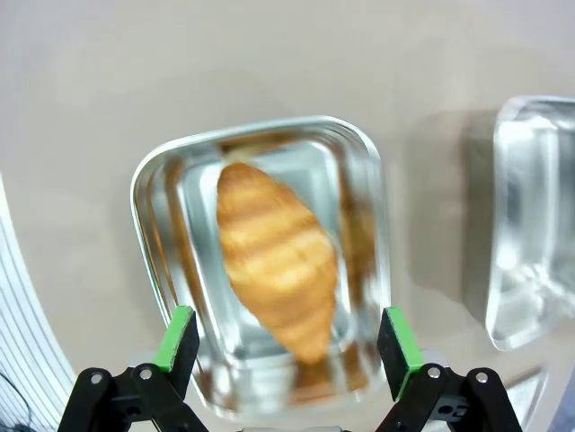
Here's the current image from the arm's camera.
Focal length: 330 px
[INFO] depth of the container at 246,377: 9.0 inches
[INFO] object width the bread: 2.5 inches
[INFO] width (the container at 246,377): 5.1 inches
